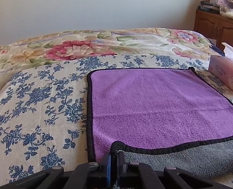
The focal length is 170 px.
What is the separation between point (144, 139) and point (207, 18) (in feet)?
5.846

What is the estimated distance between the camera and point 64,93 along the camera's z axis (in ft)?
1.025

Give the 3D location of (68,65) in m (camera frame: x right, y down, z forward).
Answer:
(-0.127, -0.080, 0.437)

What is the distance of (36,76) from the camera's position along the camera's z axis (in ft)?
1.266

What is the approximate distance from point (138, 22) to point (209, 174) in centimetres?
166.3

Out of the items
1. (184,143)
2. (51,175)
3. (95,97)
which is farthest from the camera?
(95,97)

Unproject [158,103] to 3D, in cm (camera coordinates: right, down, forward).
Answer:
(7.2, 1.4, 28.4)

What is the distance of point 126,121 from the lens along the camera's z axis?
0.781 ft

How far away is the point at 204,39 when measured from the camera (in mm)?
901

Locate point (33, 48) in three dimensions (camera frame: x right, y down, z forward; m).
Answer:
(-0.357, -0.209, 0.652)

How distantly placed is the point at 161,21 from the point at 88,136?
1.719 metres

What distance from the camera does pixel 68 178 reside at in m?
0.076

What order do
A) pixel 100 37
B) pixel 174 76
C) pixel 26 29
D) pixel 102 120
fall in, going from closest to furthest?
pixel 102 120 → pixel 174 76 → pixel 100 37 → pixel 26 29

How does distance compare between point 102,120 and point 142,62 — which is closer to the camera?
point 102,120

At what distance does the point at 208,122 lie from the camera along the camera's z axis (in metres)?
0.243

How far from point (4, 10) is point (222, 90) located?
1.762 meters

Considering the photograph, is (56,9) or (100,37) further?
(56,9)

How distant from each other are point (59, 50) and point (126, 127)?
1.688ft

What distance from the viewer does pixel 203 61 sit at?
0.538m

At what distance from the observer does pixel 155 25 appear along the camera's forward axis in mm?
1630

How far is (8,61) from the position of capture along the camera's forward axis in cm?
54.6

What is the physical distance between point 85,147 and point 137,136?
0.069 m
